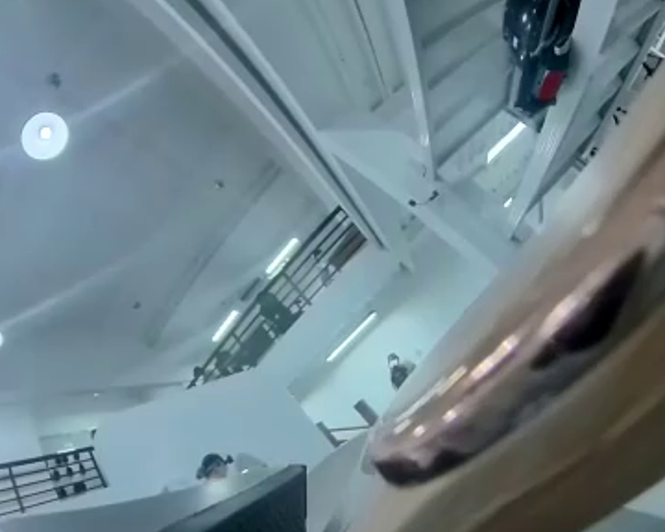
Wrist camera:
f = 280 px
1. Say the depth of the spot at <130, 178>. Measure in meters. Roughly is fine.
approx. 4.4 m
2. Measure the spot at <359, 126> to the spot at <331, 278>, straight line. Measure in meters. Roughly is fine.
approx. 3.1 m
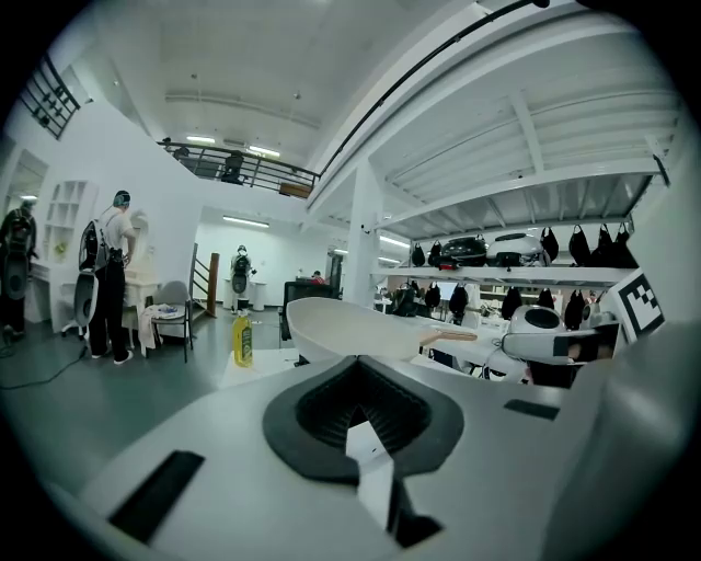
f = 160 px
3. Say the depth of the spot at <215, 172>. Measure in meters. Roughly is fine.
approx. 2.9 m
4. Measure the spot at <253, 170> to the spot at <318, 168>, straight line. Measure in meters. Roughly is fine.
approx. 2.5 m
